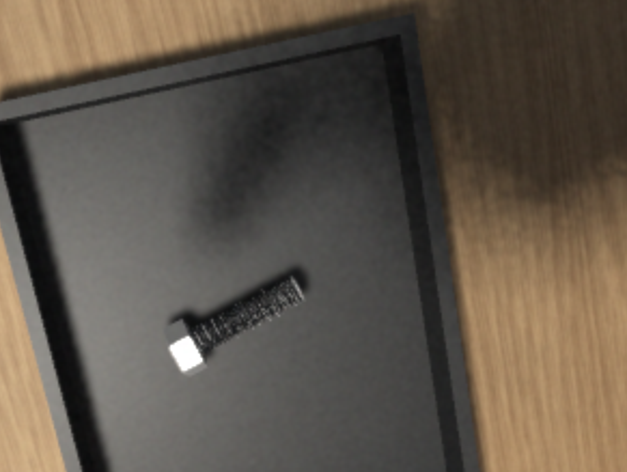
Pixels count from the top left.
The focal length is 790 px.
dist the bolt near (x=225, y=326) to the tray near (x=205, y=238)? 2.9cm.
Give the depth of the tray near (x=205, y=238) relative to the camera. 25.3cm.
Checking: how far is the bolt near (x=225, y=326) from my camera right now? 24.6cm.
